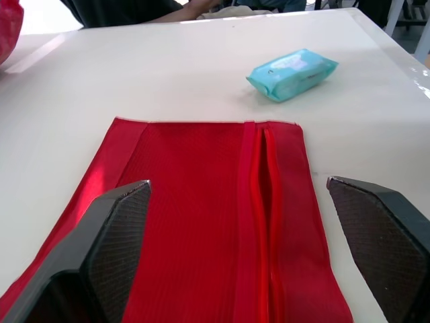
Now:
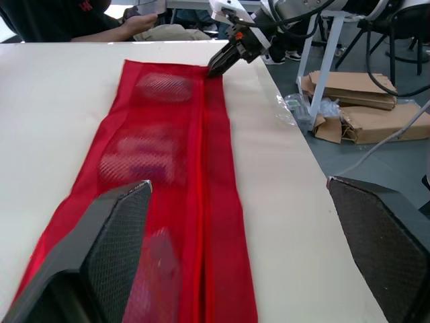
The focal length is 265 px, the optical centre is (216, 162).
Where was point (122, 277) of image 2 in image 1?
on the gripper
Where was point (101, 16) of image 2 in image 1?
[167, 0]
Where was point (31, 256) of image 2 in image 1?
out of view
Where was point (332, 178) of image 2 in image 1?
on the gripper
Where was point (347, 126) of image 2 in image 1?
out of view
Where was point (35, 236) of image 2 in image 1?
out of view
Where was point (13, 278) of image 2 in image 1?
out of view
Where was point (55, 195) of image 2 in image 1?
hidden
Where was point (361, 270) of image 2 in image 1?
on the gripper
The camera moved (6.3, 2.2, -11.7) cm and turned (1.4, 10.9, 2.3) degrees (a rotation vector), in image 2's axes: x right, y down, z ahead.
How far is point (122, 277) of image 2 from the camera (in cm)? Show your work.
Match in image 1: it moves with the camera, so can't triangulate
Depth by eye ≈ 7.1 cm
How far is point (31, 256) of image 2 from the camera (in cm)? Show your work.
Match in image 1: out of view, so can't triangulate
Depth by eye ≈ 21.5 cm
